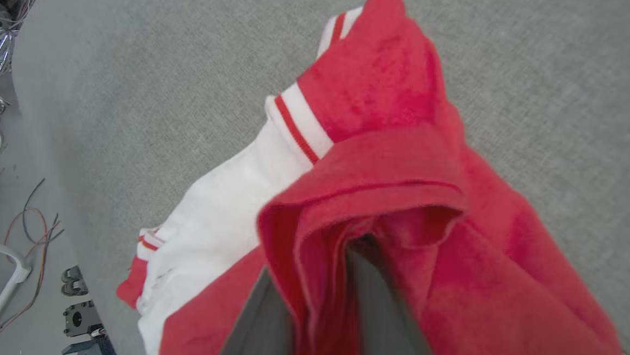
From the viewpoint of this photo, the spot at pixel (x=296, y=8) is 0.15 metres away.
Weighing the spot at pixel (x=381, y=80) against the spot at pixel (x=202, y=50) for camera distance, the nearer is the spot at pixel (x=381, y=80).
When the spot at pixel (x=162, y=10) and the spot at pixel (x=306, y=114) are compared by camera distance, the farther is the spot at pixel (x=162, y=10).
Measured from the camera, the closer of the spot at pixel (x=594, y=93) and the spot at pixel (x=203, y=68) is the spot at pixel (x=594, y=93).
The straight-line distance between the spot at pixel (x=381, y=80) and the spot at pixel (x=162, y=10) is 0.19 metres.
As the crow flies, the spot at pixel (x=202, y=50) to the spot at pixel (x=594, y=93) is 0.19 metres.
